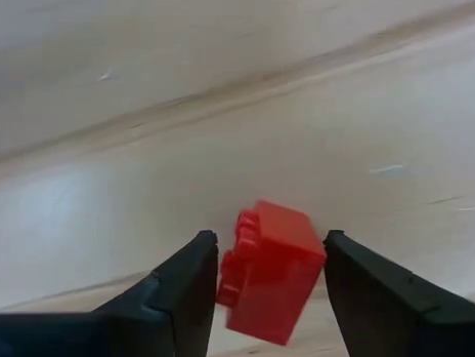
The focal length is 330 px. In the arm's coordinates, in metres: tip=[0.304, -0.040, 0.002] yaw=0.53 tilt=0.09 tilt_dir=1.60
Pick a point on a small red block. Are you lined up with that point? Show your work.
Small red block: at (269, 270)
Spot straight below the gripper: (272, 244)
Offset right in the image ≈ -0.003 m
Offset up in the image ≈ 0.001 m
Image right, in the arm's axes = (cos(yaw), sin(yaw)) = (cos(0.53), sin(0.53)) = (0.863, 0.506)
Image up, in the arm's axes = (-sin(yaw), cos(yaw)) = (-0.506, 0.863)
Move = offset right × image right + offset up × image up = -0.003 × (0.863, 0.506) + 0.001 × (-0.506, 0.863) = (-0.003, -0.001) m
Goal = tip + move = (0.304, -0.040) + (-0.003, -0.001) = (0.301, -0.041) m
Length of the move = √((-0.003)² + (-0.001)²) = 0.003 m
Lined up (within 0.02 m)? 0.003 < 0.02, so yes
